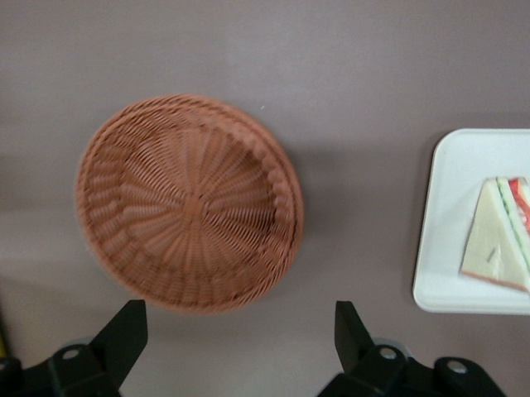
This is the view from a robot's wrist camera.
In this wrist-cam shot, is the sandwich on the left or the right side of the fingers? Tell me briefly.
The sandwich? right.
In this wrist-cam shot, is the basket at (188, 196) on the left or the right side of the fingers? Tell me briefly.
The basket? left.
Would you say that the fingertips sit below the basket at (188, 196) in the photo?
Yes.
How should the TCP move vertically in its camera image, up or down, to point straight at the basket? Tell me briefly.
Needs to go up.
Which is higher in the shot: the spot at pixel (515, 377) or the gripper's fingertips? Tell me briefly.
The gripper's fingertips are higher in the shot.
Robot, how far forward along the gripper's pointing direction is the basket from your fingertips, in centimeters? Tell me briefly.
About 29.0 centimetres along the axis.
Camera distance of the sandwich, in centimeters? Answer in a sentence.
The depth is 44.7 centimetres.
